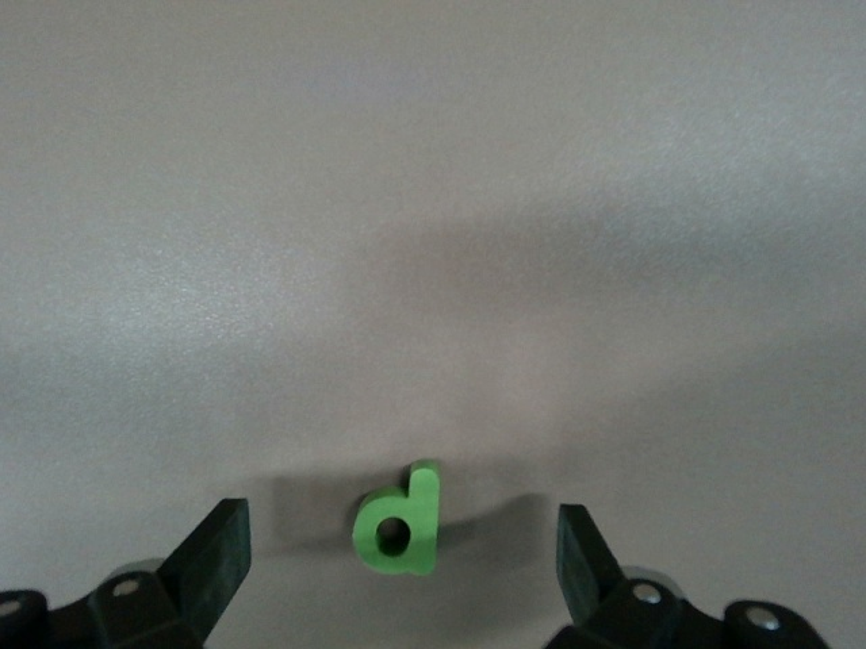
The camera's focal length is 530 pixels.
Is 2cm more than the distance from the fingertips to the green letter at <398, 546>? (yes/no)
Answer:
yes
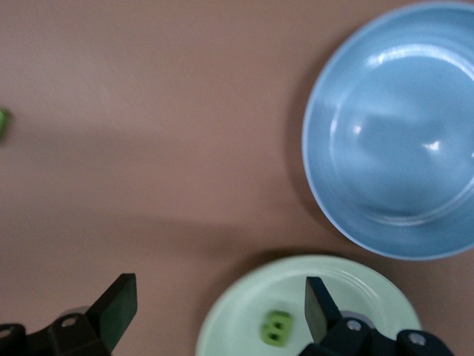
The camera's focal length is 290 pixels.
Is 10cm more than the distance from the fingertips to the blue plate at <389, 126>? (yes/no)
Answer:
no
